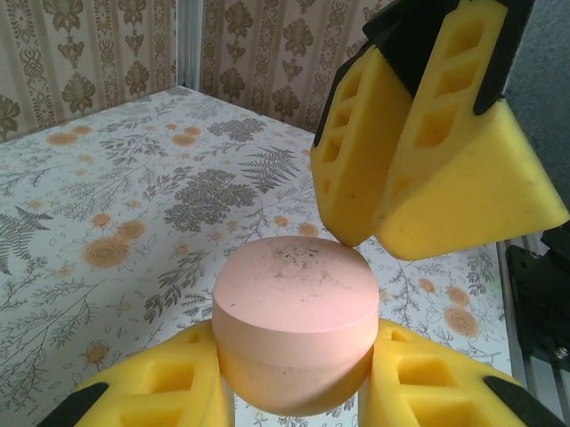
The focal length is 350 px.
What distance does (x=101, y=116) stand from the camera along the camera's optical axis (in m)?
0.61

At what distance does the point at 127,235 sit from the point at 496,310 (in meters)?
0.45

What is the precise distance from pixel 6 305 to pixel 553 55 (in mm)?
396

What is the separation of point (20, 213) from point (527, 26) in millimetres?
480

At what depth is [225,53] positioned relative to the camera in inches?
31.16

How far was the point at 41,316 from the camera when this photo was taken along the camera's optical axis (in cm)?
30.1

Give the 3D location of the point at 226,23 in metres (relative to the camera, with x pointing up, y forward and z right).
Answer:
(0.418, 0.756, -0.135)

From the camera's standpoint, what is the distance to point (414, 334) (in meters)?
0.08

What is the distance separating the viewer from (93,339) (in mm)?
294

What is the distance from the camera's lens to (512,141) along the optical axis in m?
0.07

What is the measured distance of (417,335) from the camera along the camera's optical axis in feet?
0.25

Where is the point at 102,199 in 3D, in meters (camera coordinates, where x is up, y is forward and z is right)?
(0.018, 0.436, -0.234)

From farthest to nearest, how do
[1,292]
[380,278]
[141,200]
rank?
1. [141,200]
2. [380,278]
3. [1,292]

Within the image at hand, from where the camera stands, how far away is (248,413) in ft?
0.89

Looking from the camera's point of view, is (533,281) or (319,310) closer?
(319,310)

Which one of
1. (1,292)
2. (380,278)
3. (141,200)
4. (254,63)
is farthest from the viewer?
(254,63)

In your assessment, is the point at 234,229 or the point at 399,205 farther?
the point at 234,229

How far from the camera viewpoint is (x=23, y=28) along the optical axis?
1.629 ft

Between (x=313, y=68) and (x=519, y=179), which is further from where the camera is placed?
(x=313, y=68)

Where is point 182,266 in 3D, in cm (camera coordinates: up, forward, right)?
(-5.7, 37.7, -11.5)

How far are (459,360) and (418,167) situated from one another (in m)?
0.04

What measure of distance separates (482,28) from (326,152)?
56mm

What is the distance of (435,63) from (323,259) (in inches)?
2.23
